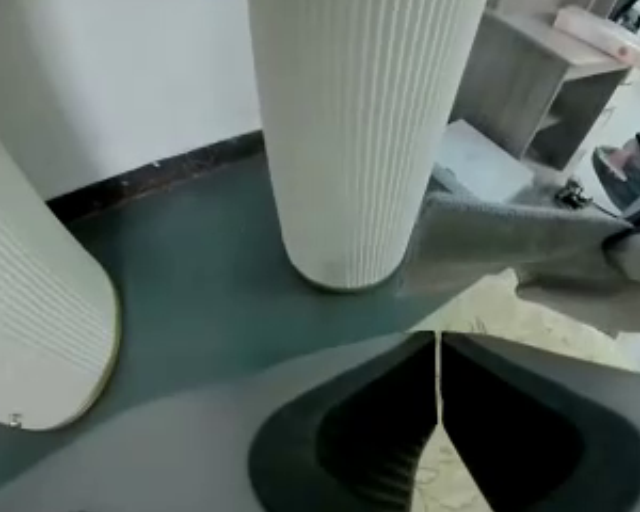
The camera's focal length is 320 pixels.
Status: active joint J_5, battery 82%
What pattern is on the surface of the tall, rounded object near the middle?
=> Raised vertical ridges
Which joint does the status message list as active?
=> The active joint is J_5.
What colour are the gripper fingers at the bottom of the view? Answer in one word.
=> Black
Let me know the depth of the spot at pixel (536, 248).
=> 5.5 in
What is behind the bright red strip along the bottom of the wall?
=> The strip along the bottom of the wall is dark, almost black, not bright red.
